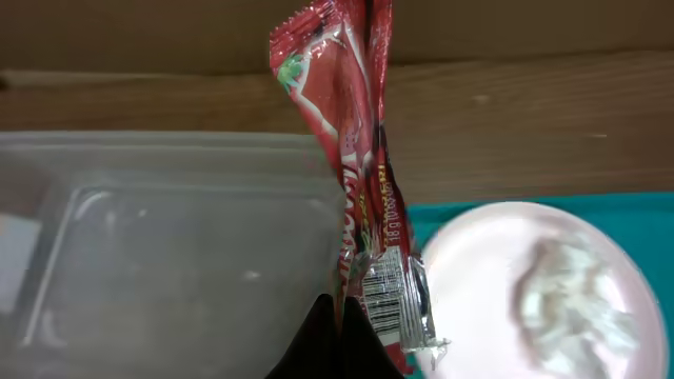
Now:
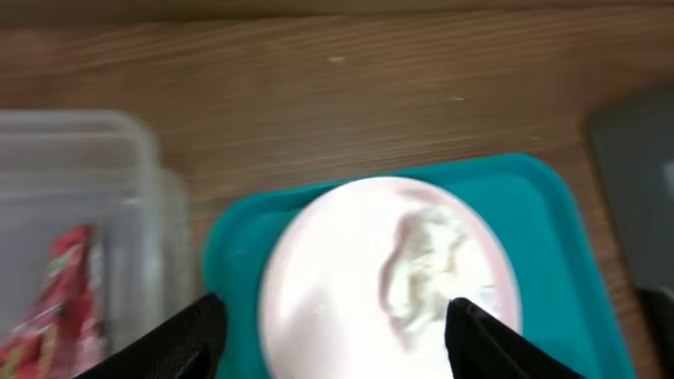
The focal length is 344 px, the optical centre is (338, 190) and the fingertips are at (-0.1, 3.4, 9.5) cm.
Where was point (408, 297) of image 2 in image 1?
[541, 312]
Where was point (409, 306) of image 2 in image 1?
[541, 320]
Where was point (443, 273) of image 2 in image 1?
[580, 293]
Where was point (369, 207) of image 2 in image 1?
[506, 227]
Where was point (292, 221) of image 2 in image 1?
[436, 233]
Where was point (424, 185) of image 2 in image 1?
[563, 213]
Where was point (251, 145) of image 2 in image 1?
[402, 167]
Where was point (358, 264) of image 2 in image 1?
[493, 276]
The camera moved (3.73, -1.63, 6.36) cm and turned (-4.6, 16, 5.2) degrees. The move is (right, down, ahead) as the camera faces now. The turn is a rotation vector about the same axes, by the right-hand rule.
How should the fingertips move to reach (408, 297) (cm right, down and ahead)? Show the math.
In image 1: (541, 312)
Lens distortion: small
Without the rotation = (541, 312) rotated by (4.6, -16, -5.2) degrees = (432, 258)
Disparity in y = 258 - 297 = -39 px
Pixels from centre = 258 - 190 = 68 px
Depth = (focal length · move down - pixels from centre · move ahead) / disparity = (344 · (-1.63) - 68 · 6.36) / (-39) = (-560.72 - 432.48) / (-39) = -993.2 / (-39) = 25.5 cm
Right of the camera = (x - centre x) · depth / focal length = (408 - 338) · 25.5 / 344 = 5.2 cm
Down from the camera = (y - centre y) · depth / focal length = (297 - 190) · 25.5 / 344 = 7.9 cm
From the fingertips = (right, down, depth) - fingertips = (5.2, 7.9, 25.5) - (-0.1, 3.4, 9.5) = (5.3, 4.5, 16.0) cm
Between the fingers? no
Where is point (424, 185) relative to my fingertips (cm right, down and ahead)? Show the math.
In image 1: (563, 213)
Lens distortion: small, but there's too little parallax to triangulate reliably
Estimated depth ≈ 27.4 cm
Right of the camera = (x - centre x) · depth / focal length = (424 - 338) · 27.4 / 344 = 6.9 cm
Down from the camera = (y - centre y) · depth / focal length = (185 - 190) · 27.4 / 344 = -0.4 cm
From the fingertips = (right, down, depth) - fingertips = (6.9, -0.4, 27.4) - (-0.1, 3.4, 9.5) = (7.0, -3.8, 17.9) cm
Between the fingers? no
